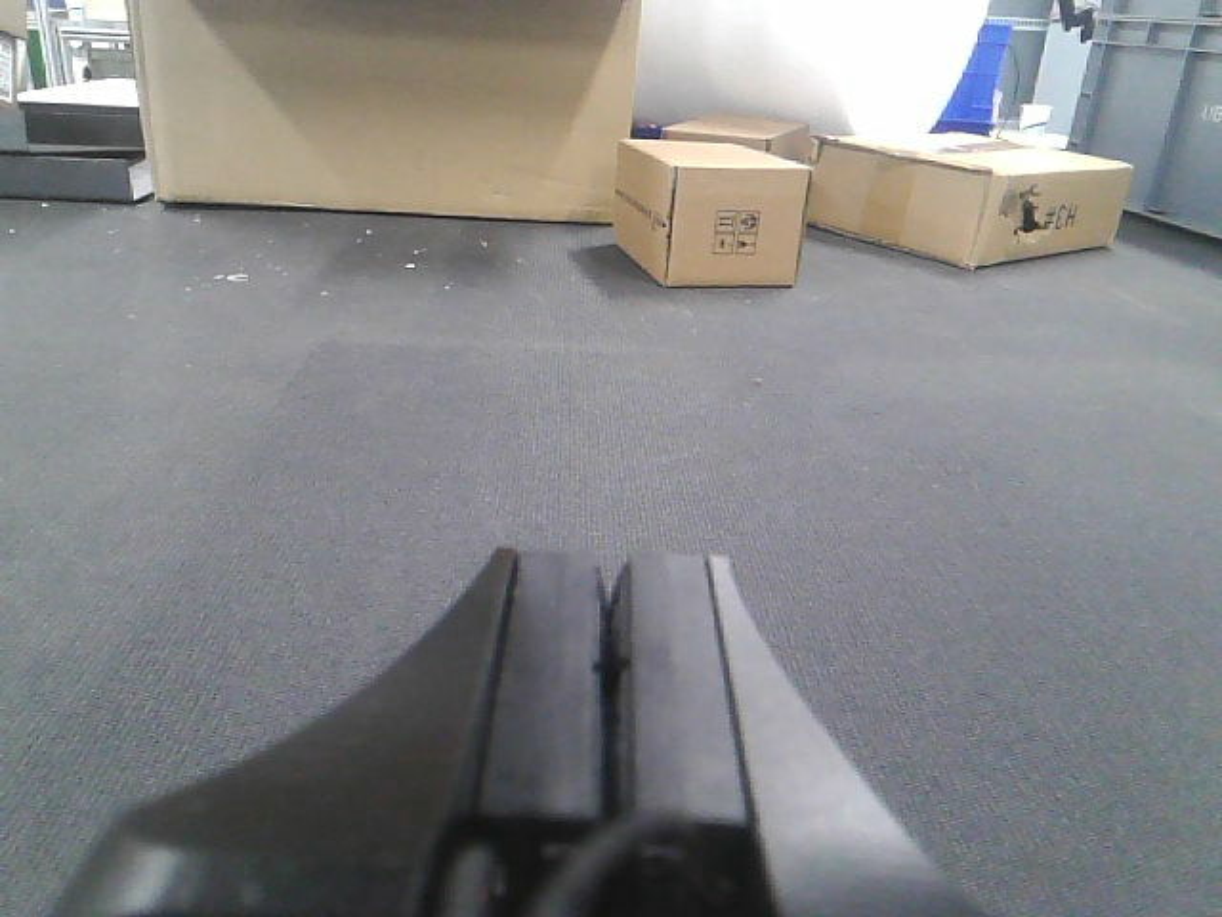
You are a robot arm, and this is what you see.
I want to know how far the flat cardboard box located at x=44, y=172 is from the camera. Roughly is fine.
It's roughly 88 centimetres from the lens.
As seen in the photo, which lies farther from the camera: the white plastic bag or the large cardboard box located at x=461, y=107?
The white plastic bag is further.
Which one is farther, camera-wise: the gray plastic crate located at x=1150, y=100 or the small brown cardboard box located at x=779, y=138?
The more distant is the gray plastic crate.
